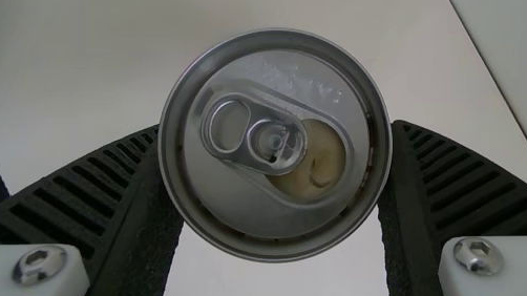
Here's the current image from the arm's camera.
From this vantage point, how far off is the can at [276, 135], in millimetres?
95mm.
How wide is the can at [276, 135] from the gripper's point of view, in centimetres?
5.5cm.
